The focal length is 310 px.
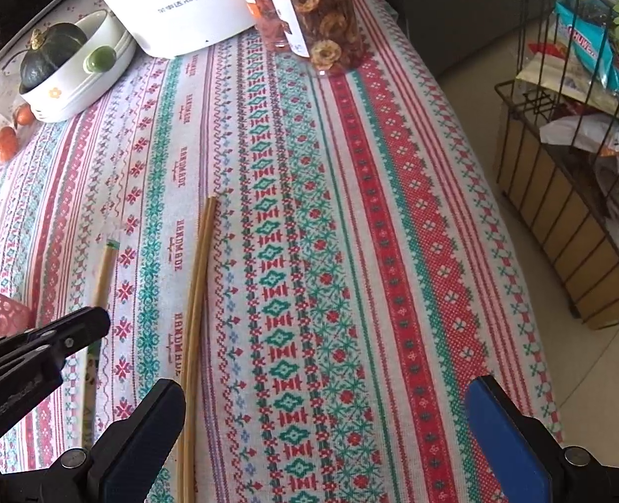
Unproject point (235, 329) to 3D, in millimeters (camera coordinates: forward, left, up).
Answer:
(210, 45, -46)

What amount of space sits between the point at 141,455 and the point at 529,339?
0.593 feet

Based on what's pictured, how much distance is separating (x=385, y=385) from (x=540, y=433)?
0.108 meters

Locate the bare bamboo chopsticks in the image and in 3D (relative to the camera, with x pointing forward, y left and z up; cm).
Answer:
(194,336), at (21.0, 7.0, -5.1)

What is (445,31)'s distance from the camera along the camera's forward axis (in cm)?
53.1

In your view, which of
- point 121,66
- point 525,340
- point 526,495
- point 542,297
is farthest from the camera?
point 542,297

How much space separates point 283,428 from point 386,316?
8.2 cm

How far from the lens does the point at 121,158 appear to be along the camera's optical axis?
312mm

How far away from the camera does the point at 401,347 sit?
0.583ft

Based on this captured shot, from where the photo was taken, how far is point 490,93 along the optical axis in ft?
1.966

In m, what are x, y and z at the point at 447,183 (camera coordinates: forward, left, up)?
(0.210, -0.084, 0.042)

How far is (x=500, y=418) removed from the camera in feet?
0.261

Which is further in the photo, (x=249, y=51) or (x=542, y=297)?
(x=542, y=297)

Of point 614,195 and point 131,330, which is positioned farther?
point 614,195

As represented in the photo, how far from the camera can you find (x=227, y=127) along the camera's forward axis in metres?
0.286

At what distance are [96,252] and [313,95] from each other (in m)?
0.222

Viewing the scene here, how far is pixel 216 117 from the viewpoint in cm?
29.5

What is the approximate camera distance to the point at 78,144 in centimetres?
35.0
